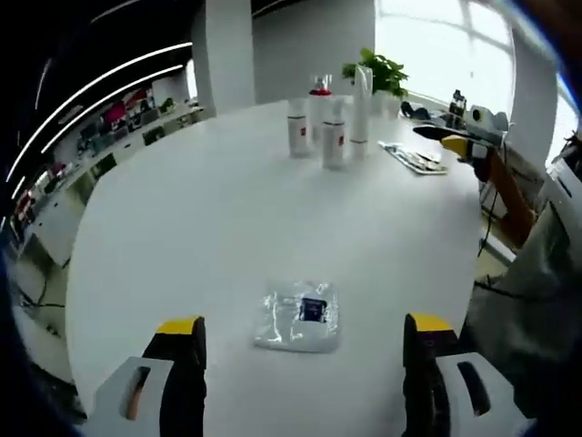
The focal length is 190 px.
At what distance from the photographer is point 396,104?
76.0 centimetres

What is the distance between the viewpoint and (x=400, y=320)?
138 millimetres

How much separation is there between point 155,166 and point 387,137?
0.690 meters

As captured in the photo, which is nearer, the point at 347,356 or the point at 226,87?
the point at 347,356

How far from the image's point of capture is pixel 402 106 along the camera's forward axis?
800mm

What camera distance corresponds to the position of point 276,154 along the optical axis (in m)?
0.380

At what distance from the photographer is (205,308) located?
0.150m

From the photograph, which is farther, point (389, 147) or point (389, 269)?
point (389, 147)

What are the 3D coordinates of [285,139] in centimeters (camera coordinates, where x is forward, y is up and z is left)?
(44.6, 22.5, 3.6)

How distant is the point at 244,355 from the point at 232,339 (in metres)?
0.017

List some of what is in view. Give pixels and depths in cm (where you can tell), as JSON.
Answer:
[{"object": "potted plant", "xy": [377, 73], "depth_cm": 67.8}, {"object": "white table", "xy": [182, 228], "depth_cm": 23.0}, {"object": "flat packet", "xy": [414, 157], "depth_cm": 37.2}, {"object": "short bottle", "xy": [334, 138], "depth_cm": 28.0}, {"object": "red-banded bottle", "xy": [320, 111]}, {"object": "clear sachet", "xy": [300, 314]}]

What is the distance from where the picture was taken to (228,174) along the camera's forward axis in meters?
0.327

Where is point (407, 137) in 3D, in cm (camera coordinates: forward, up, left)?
(50.7, 30.3, -35.2)

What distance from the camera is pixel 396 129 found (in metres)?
0.561

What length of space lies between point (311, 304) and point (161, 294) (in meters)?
0.156

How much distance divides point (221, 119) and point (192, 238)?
78.4 cm

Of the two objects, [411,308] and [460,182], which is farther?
[460,182]

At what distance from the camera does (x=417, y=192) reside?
275 mm
